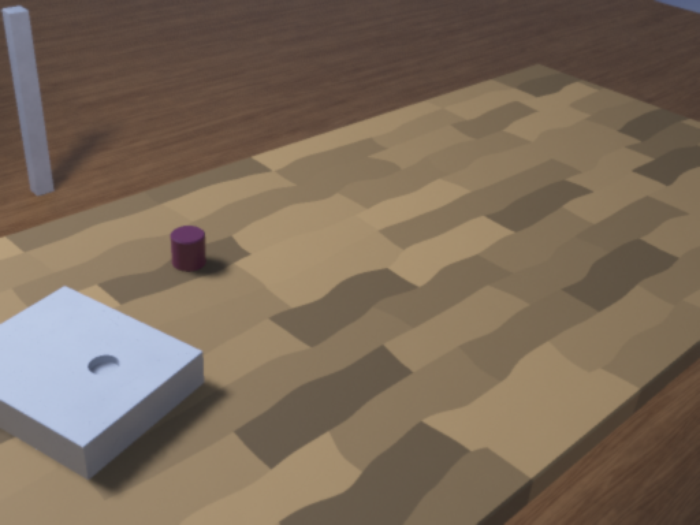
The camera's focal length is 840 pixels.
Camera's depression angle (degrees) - 33°
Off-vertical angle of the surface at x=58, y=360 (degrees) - 90°
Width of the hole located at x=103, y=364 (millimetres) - 25 millimeters
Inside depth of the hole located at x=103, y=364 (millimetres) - 8 millimeters
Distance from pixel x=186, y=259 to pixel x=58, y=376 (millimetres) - 213 millimeters
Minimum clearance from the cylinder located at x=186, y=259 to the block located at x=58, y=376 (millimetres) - 115 millimeters
